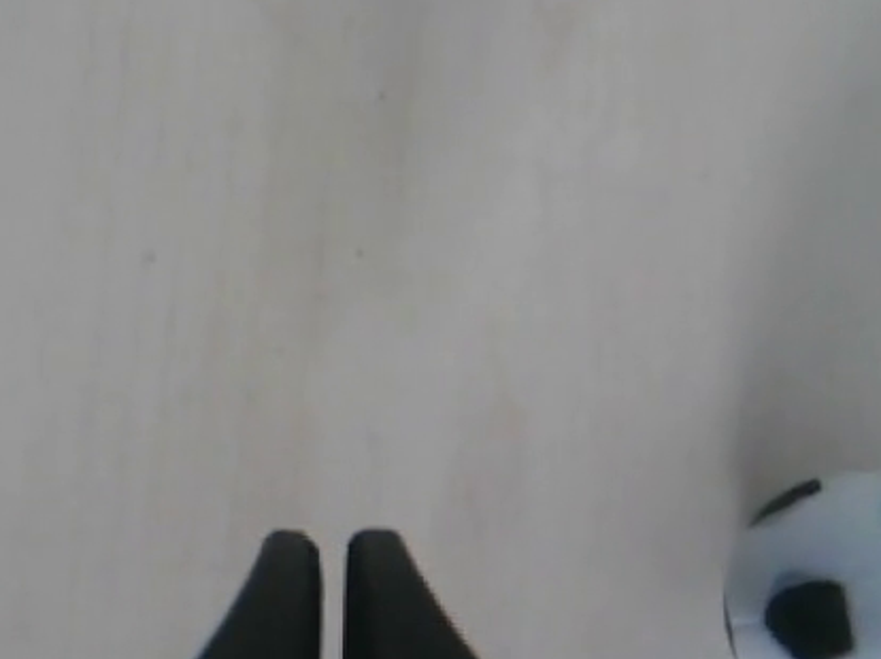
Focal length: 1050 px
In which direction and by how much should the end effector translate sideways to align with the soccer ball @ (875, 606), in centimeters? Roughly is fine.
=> right 6
